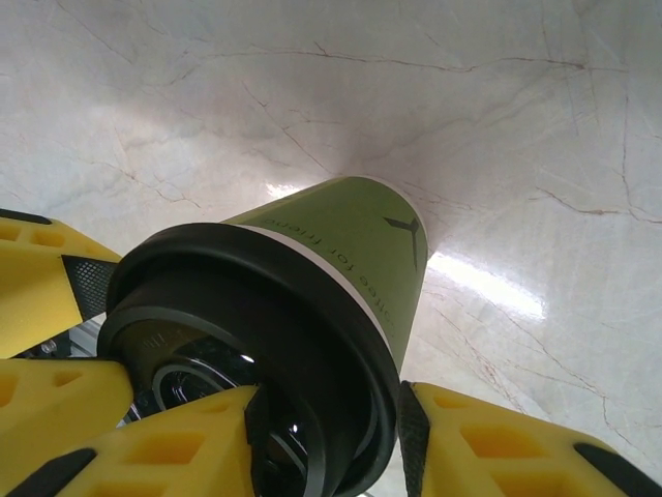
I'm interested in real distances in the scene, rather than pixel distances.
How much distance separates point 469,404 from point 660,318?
0.136m

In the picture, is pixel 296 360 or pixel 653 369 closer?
pixel 296 360

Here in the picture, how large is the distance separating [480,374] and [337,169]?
0.126 metres

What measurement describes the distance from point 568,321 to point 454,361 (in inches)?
2.28

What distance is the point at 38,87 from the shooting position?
252 mm

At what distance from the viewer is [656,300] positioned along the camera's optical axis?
0.159 meters

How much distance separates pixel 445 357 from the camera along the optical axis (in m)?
0.211

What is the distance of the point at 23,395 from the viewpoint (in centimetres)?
9.0

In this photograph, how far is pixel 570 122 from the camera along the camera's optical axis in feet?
0.480

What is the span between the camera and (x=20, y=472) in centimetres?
8.4

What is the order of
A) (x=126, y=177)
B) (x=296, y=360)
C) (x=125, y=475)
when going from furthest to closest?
1. (x=126, y=177)
2. (x=296, y=360)
3. (x=125, y=475)

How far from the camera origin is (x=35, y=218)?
0.486 ft

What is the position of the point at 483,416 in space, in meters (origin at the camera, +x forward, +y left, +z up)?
(0.071, -0.028, -0.029)

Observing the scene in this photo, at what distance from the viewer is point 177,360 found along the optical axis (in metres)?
0.098

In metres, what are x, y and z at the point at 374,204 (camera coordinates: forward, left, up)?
(0.150, -0.018, 0.017)

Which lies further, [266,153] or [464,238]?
[266,153]

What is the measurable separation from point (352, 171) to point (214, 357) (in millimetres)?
121
